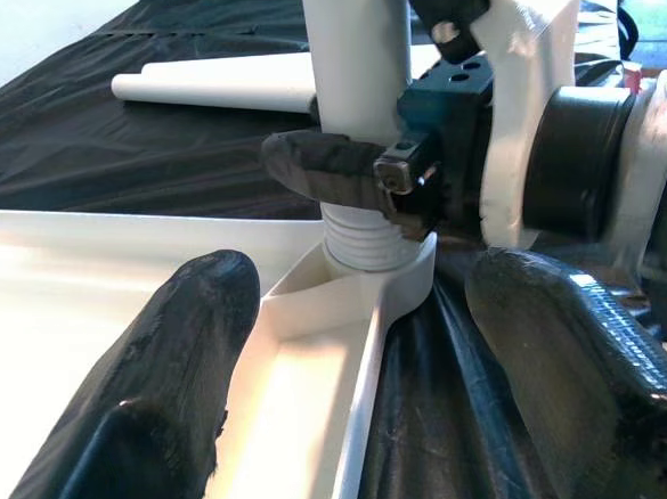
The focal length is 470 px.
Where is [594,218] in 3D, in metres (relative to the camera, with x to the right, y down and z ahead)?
(0.069, -0.008, 0.122)

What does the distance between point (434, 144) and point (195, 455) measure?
10.6cm

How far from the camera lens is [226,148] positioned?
0.326 meters

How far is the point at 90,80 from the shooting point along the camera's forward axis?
490 millimetres

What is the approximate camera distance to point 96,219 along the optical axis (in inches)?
9.20

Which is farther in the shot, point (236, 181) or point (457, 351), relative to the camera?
point (236, 181)

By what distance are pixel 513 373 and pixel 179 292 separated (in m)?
0.063

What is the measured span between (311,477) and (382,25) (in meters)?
0.141

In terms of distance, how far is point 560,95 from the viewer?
0.125 metres

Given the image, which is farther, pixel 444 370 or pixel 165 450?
pixel 444 370

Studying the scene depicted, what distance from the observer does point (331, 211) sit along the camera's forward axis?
0.177 meters

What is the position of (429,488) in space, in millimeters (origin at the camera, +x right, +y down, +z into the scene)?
(31, 76, 148)

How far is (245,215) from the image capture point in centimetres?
26.8

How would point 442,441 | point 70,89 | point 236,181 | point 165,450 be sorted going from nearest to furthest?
point 165,450 → point 442,441 → point 236,181 → point 70,89

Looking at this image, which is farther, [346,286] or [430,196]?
[346,286]

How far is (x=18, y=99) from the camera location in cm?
49.2

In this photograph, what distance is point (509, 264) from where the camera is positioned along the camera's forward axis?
0.284 ft

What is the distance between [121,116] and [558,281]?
1.344 ft

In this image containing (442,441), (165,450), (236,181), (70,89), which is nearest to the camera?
(165,450)

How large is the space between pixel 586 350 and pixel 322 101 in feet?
0.398

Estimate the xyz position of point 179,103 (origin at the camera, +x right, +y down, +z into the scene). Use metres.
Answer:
(-0.127, -0.121, 0.378)

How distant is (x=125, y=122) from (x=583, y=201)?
370 millimetres

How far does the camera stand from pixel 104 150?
351mm
